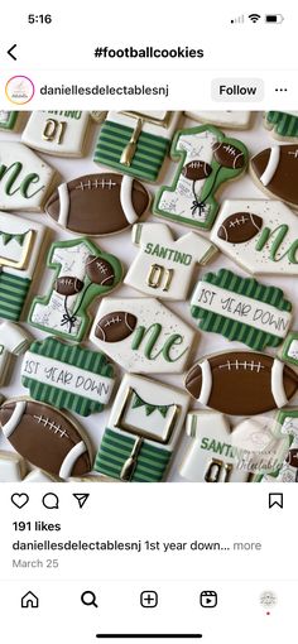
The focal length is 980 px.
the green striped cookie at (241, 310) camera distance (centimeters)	84.2
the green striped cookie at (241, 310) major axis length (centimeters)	8.7
